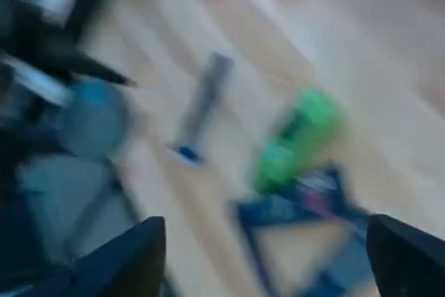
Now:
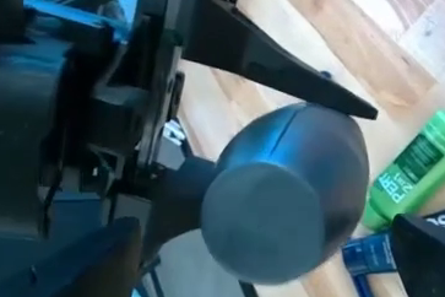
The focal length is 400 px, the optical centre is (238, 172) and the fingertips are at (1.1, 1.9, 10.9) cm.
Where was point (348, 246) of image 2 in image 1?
[242, 205]
